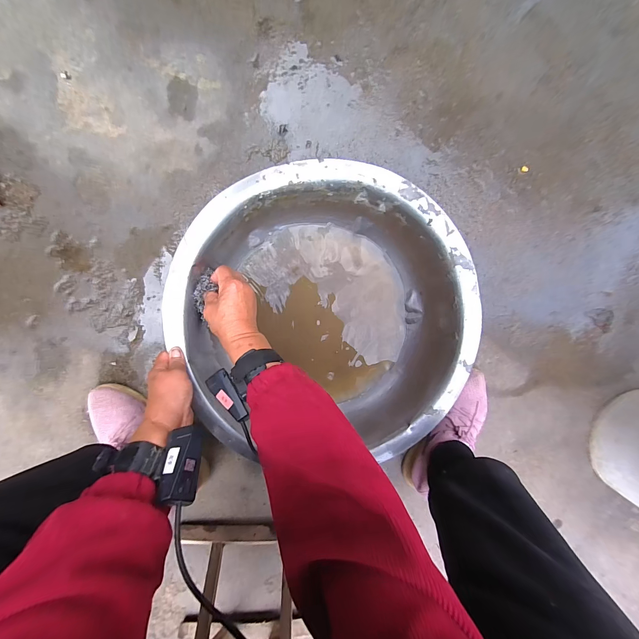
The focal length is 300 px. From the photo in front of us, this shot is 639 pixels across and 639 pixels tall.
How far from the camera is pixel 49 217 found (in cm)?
50.2

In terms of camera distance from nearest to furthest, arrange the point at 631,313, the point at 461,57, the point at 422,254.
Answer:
the point at 422,254
the point at 461,57
the point at 631,313

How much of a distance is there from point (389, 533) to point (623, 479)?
63.3 cm

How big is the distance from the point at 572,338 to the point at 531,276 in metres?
0.15

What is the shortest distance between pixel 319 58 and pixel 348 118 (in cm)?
10.6

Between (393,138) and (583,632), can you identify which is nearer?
(583,632)

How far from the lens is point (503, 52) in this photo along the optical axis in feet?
1.71

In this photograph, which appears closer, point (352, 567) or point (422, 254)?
point (352, 567)

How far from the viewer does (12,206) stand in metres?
0.50

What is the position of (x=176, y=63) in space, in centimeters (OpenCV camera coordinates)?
(-23.3, -41.7, 48.6)

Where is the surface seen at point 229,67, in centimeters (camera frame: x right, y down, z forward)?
(-14.8, -41.6, 49.5)

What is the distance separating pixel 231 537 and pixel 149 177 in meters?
0.66

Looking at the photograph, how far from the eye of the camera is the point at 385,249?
1.711ft

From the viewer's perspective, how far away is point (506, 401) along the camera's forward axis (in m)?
0.60

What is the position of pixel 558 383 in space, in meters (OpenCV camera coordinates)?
(0.477, 0.127, 0.596)

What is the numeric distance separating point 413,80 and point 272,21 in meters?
0.25

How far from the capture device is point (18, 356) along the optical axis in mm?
524

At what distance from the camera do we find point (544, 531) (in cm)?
29.8

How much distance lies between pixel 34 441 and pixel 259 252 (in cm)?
53.2

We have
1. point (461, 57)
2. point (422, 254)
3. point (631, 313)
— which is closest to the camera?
point (422, 254)

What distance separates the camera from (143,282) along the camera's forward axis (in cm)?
53.0

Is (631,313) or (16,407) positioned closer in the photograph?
(16,407)

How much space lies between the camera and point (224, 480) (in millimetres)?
590
